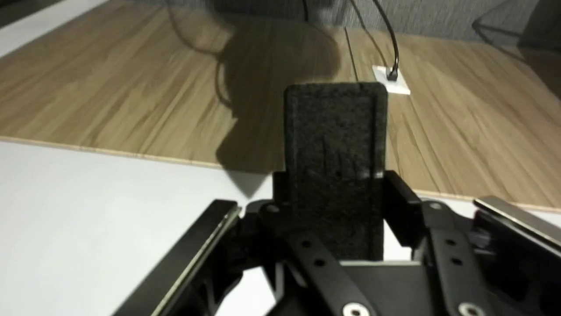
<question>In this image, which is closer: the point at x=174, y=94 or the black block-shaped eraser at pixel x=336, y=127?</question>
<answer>the black block-shaped eraser at pixel x=336, y=127</answer>
